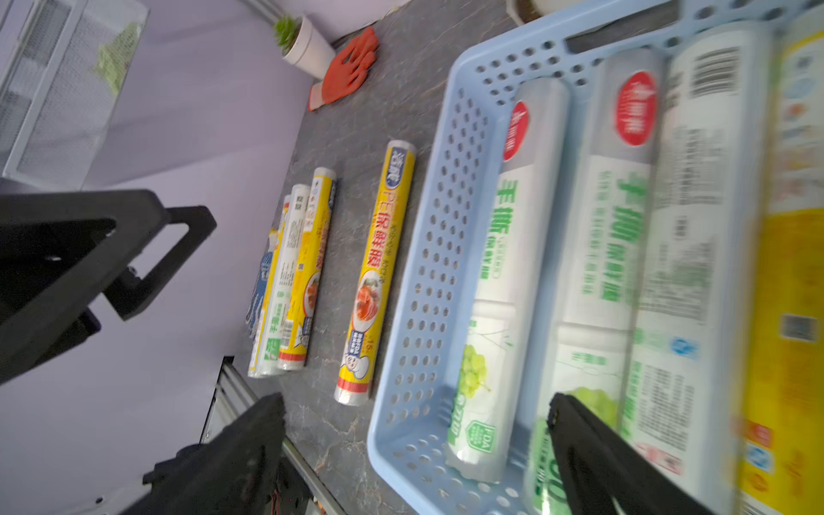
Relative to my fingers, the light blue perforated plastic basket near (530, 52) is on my right.
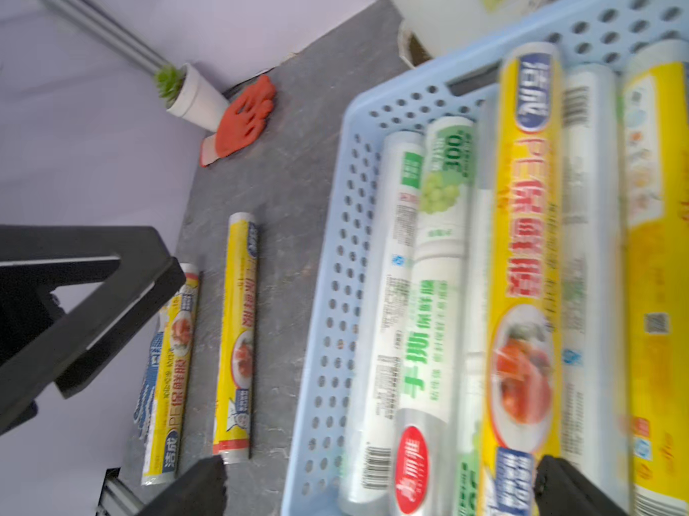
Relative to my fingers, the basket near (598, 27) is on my right.
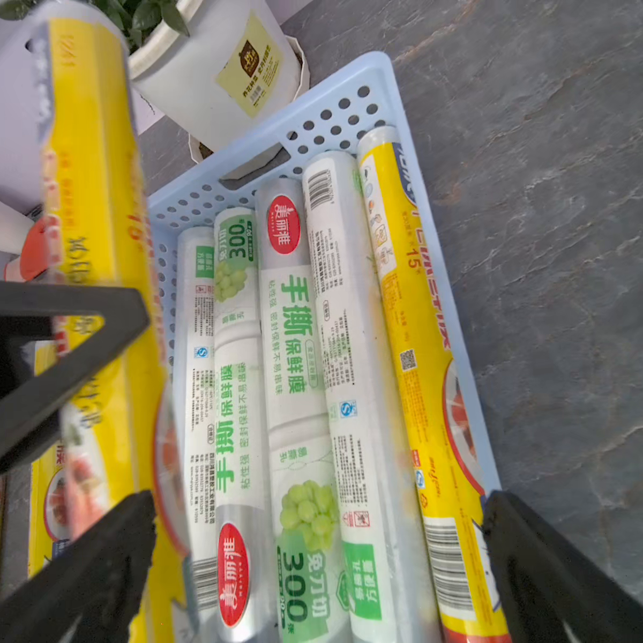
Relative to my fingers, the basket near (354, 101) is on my right.
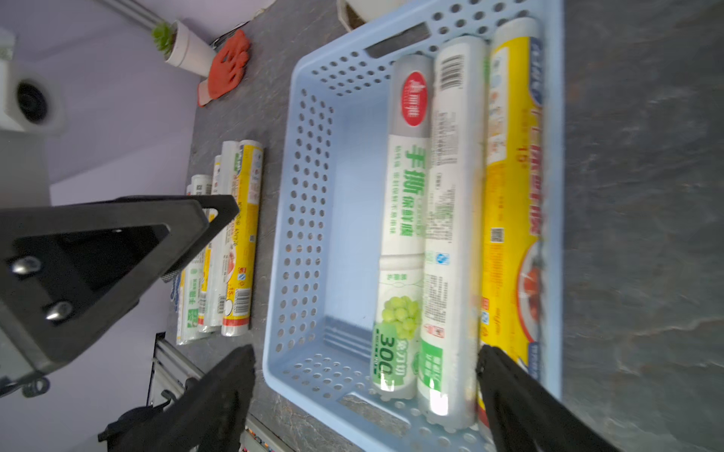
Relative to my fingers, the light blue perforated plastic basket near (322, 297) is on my left.
